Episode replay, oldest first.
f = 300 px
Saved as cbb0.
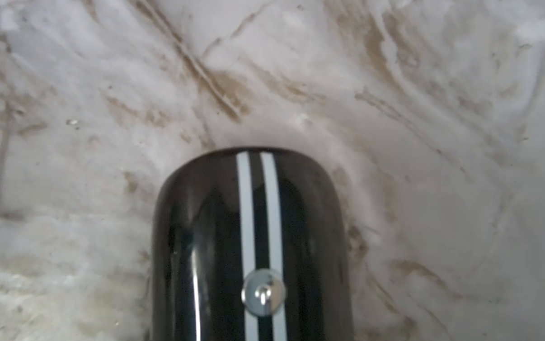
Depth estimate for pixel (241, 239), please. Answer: 2.9 inches
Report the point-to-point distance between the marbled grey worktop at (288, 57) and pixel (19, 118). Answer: 3.6 inches
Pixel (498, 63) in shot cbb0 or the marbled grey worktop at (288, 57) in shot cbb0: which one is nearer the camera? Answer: the marbled grey worktop at (288, 57) in shot cbb0
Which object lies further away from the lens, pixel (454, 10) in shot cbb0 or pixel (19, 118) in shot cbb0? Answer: pixel (454, 10) in shot cbb0
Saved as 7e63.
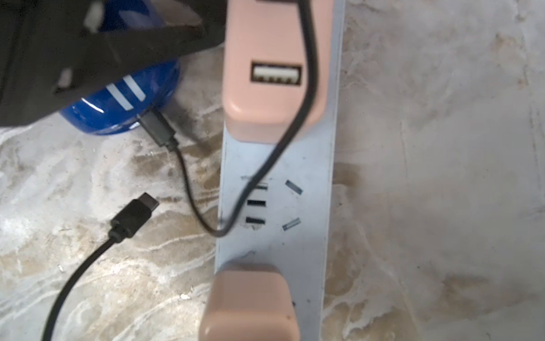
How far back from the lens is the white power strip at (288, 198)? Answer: 4.5 inches
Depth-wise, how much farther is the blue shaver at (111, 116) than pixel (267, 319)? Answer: 1.6 inches
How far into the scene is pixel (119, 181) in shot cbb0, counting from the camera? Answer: 3.8 inches
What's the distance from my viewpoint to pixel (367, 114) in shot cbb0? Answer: 4.8 inches
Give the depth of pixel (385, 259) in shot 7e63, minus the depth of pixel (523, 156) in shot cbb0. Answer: 1.0 inches
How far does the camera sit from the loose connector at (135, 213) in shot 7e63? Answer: 5.2 inches
